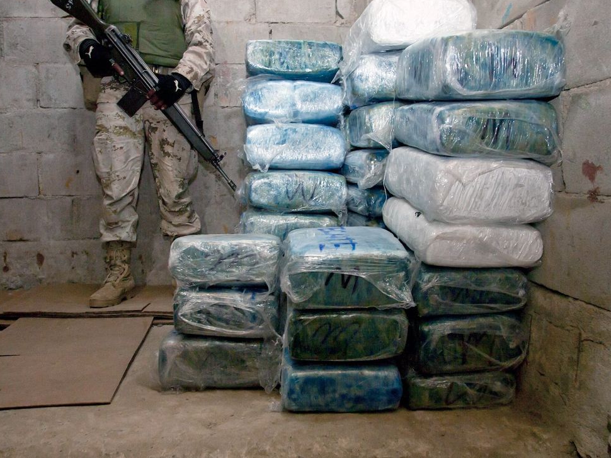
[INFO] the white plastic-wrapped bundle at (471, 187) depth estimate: 1.6 metres
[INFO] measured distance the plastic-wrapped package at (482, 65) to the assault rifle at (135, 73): 1.5 metres
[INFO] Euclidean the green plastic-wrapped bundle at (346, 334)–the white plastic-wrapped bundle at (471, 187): 0.5 metres
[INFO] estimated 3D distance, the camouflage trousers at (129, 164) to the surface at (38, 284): 0.9 metres
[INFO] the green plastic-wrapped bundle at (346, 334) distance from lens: 1.7 metres
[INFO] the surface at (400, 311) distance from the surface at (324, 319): 0.2 metres
